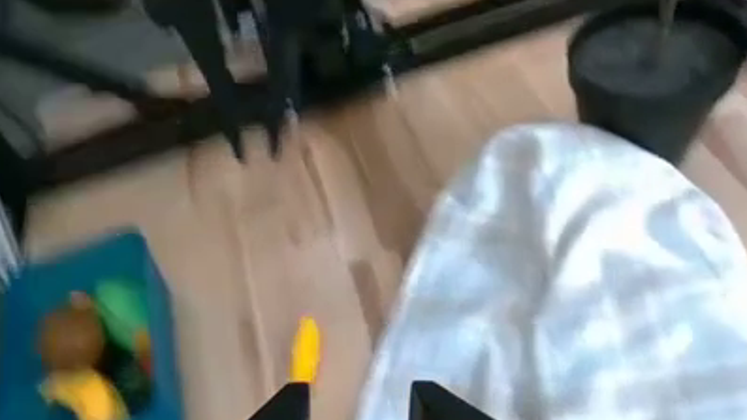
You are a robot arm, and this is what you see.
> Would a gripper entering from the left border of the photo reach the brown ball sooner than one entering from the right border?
Yes.
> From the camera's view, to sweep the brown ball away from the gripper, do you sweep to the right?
No.
